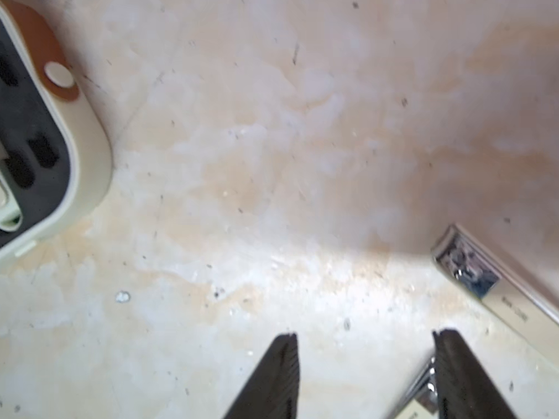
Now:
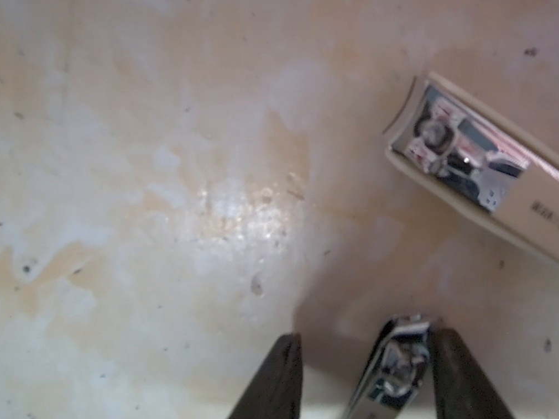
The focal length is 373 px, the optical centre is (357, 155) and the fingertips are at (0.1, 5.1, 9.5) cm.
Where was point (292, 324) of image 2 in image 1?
[364, 350]
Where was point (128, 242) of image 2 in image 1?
[279, 287]
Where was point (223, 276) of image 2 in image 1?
[329, 315]
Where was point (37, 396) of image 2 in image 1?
[195, 377]
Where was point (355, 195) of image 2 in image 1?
[410, 280]
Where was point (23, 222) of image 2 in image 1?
[223, 267]
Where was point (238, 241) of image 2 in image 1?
[342, 296]
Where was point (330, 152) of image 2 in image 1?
[401, 254]
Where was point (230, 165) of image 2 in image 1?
[346, 252]
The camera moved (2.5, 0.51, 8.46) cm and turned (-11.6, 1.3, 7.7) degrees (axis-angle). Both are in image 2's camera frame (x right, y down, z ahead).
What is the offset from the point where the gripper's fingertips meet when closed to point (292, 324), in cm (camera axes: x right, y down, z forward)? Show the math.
In image 1: (364, 350)
Lens distortion: small
Without the rotation = (364, 350) rotated by (11.6, -1.3, -7.7) degrees = (375, 260)
Parallax in x = 375 − 292 = 83 px
Pixels from centre = 375 − 357 = 18 px
Depth = (focal length × move right − pixels from centre × move ahead) ÷ parallax = (373 × 2.5 − 18 × 8.46) ÷ 83 = (932.5 − 152.28) ÷ 83 = 780.22 ÷ 83 = 9.4 cm
Right of the camera ≈ -1.6 cm
Down from the camera ≈ 4.0 cm
Offset = (right, down, depth) − fingertips = (-1.6, 4.0, 9.4) − (0.1, 5.1, 9.5) = (-1.7, -1.1, -0.1) cm
Would the fingertips close on that exact spot? maybe
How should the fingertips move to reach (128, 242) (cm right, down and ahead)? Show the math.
In image 1: (279, 287)
Lens distortion: small
Without the rotation = (279, 287) rotated by (11.6, -1.3, -7.7) degrees = (287, 216)
Parallax in x = 287 − 128 = 159 px
Pixels from centre = 287 − 357 = -70 px
Depth = (focal length × move right − pixels from centre × move ahead) ÷ parallax = (373 × 2.5 − (-70) × 8.46) ÷ 159 = (932.5 − (-592.2)) ÷ 159 = 1524.7 ÷ 159 = 9.6 cm
Right of the camera = (x − centre x) × depth ÷ focal length = (128 − 357) × 9.6 ÷ 373 = -5.9 cm
Down from the camera = (y − centre y) × depth ÷ focal length = (242 − 155) × 9.6 ÷ 373 = 2.2 cm
Offset = (right, down, depth) − fingertips = (-5.9, 2.2, 9.6) − (0.1, 5.1, 9.5) = (-6.0, -2.9, 0.1) cm
Would the fingertips close on that exact spot? no
